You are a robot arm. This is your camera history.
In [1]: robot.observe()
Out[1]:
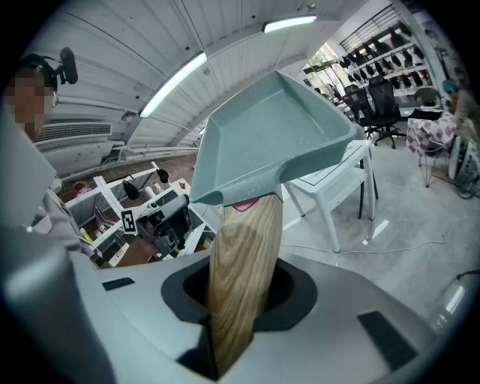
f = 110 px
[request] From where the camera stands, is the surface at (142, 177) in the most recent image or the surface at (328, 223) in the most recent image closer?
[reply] the surface at (328, 223) in the most recent image
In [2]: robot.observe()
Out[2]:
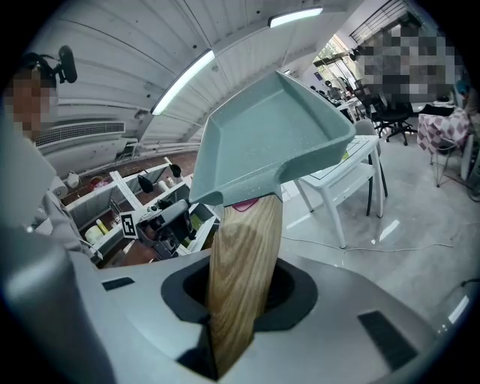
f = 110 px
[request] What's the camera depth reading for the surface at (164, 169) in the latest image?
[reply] 183 cm
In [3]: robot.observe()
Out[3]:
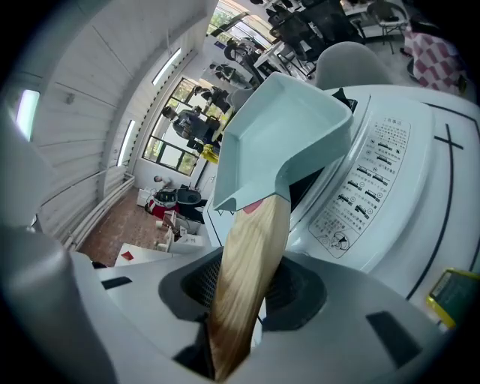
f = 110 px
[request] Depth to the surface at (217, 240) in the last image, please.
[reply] 39 cm
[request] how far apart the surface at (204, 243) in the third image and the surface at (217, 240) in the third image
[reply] 244 cm
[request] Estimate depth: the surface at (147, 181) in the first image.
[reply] 174 cm
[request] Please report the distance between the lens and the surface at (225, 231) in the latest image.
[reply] 37 cm
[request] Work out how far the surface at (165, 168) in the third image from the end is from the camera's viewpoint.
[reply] 288 cm
